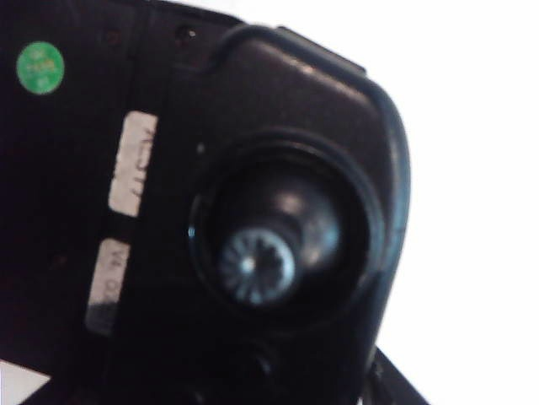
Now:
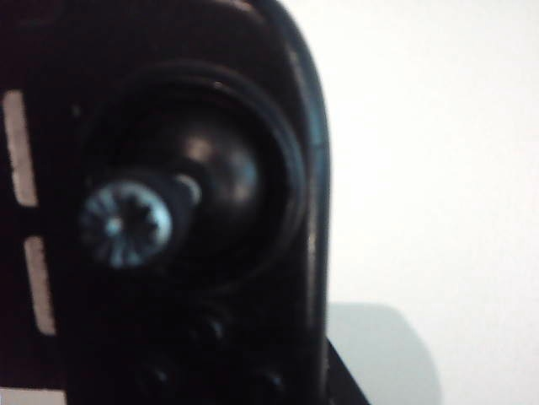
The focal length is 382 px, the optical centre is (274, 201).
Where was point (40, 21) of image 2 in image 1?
moved
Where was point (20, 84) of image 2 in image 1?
moved
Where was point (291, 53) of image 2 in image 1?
moved
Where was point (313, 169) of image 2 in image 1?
moved
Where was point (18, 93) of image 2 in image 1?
moved
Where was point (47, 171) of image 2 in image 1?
moved
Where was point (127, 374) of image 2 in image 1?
on the gripper
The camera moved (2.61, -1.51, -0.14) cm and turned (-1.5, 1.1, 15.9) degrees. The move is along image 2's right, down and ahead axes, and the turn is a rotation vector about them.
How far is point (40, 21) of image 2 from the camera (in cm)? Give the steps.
Same point in image 1: it moved, so can't triangulate
Estimated depth ≈ 5.9 cm
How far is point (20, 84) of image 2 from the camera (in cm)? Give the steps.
Same point in image 1: it moved, so can't triangulate
Estimated depth ≈ 6.3 cm
